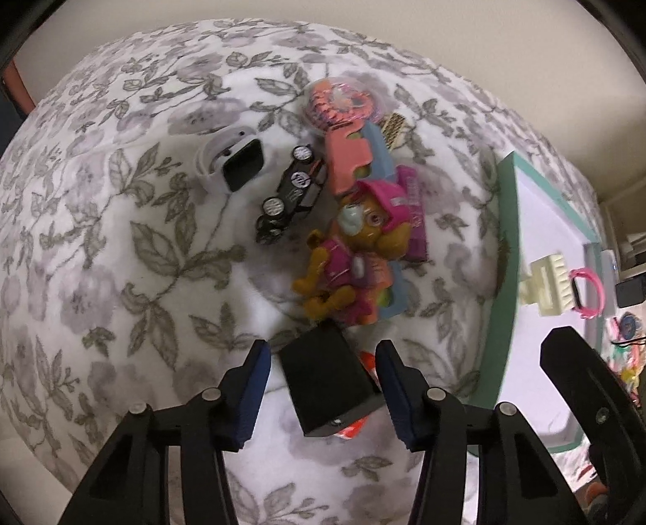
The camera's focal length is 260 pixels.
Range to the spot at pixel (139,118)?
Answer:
18.5 cm
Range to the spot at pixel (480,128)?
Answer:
24.7 cm
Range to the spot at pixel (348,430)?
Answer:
12.0 cm
